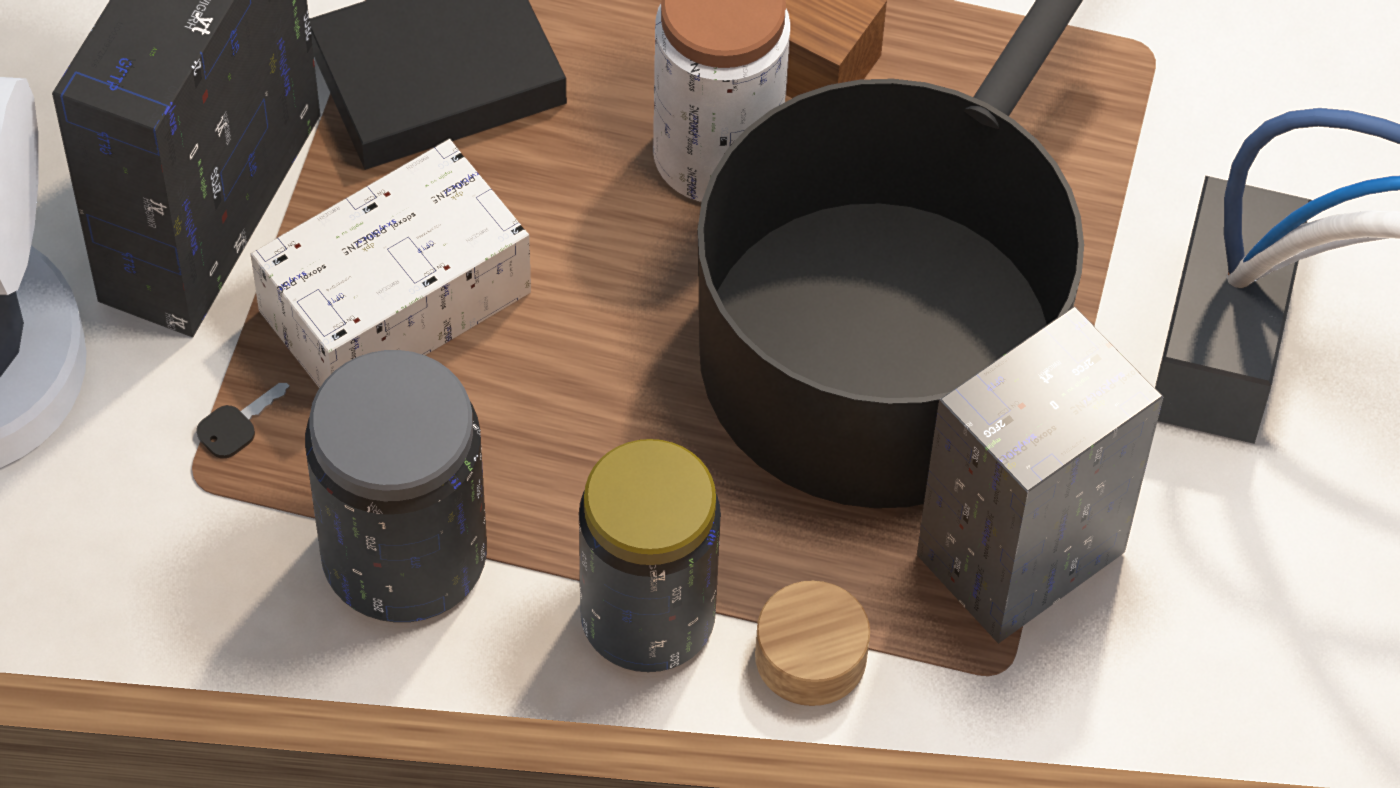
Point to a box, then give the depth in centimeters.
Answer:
(1036,473), 183.6 centimeters

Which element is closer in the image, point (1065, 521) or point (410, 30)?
point (1065, 521)

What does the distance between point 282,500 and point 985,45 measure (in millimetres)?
488

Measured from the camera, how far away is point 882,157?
206.7cm

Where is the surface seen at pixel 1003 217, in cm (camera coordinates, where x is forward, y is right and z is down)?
(206.4, 16.5, -9.6)

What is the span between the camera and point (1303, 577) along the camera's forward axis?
6.549 ft

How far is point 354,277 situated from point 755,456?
0.764 ft

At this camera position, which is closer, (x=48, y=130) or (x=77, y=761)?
(x=77, y=761)

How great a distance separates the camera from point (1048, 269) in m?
2.042

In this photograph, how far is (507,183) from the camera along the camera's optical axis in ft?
6.924

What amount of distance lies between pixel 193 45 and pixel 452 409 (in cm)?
23.1

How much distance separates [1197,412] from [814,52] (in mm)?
292

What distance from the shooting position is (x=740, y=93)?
79.16 inches

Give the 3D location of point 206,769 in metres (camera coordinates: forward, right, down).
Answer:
(1.325, -0.172, 0.131)

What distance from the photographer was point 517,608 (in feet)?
6.488

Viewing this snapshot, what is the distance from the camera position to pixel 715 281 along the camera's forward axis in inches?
81.04

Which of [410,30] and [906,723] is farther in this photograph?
[410,30]

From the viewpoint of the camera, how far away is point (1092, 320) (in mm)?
2072
